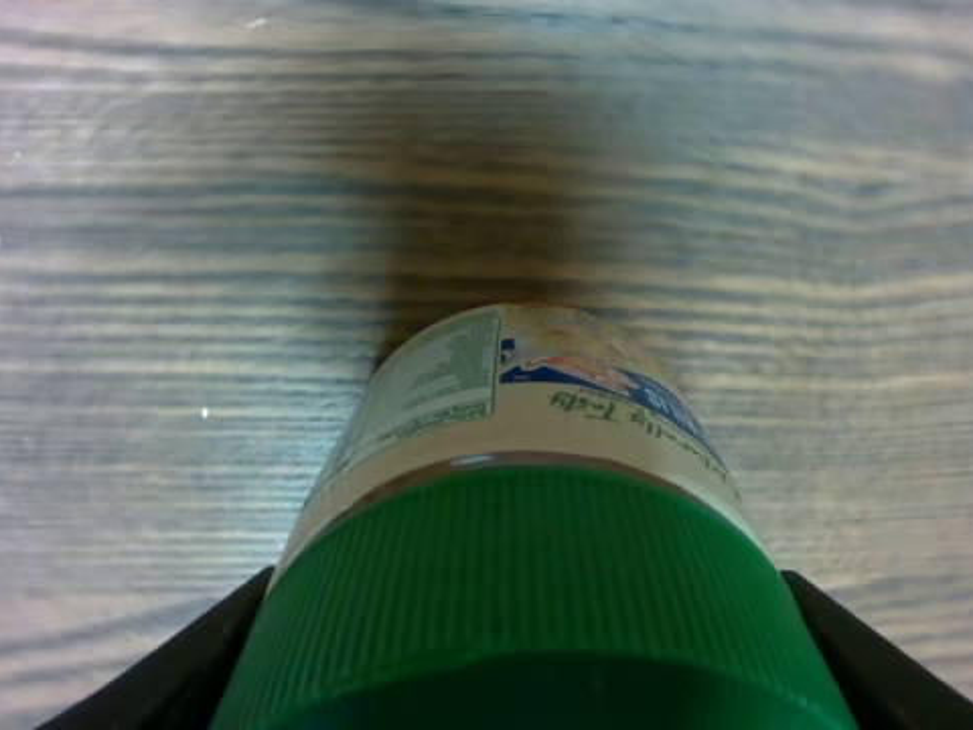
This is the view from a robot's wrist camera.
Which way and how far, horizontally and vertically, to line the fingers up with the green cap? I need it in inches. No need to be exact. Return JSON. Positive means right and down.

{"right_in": 0, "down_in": -1}

